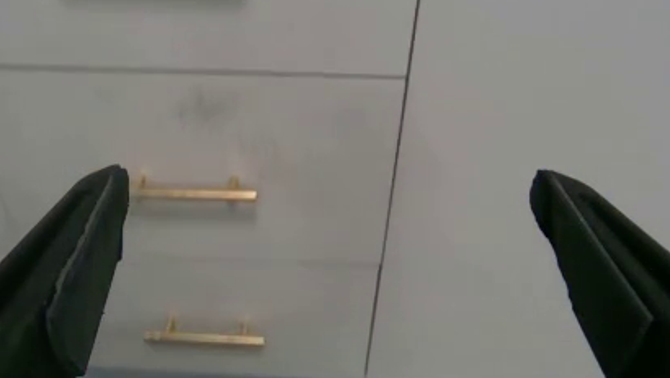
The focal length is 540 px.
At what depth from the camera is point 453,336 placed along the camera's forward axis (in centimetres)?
72.2

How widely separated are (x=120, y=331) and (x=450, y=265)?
0.440 meters

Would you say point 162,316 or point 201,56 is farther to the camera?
point 162,316

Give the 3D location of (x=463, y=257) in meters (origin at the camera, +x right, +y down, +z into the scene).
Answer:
(0.146, 0.080, 0.625)

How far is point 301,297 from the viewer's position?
2.148 ft

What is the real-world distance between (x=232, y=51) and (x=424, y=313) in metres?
0.414

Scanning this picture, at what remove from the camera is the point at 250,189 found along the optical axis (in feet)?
1.788

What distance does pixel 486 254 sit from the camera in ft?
2.045

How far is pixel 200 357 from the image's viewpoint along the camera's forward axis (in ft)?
2.457

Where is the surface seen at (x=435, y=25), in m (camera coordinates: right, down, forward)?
(0.081, -0.134, 0.445)

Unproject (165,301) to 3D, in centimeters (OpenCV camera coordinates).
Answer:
(-21.4, 14.3, 65.7)

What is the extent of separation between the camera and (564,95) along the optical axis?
0.494 metres

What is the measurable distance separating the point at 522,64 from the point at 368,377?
51.2 centimetres

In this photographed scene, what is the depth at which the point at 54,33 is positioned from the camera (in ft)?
1.411

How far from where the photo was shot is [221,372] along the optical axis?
77.6 centimetres

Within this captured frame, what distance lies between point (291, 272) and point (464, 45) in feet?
1.045

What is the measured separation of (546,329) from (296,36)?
523 mm

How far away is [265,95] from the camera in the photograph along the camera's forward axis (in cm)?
47.9

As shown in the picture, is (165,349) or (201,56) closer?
(201,56)

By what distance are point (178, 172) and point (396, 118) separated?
8.68 inches

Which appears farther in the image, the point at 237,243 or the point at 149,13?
the point at 237,243
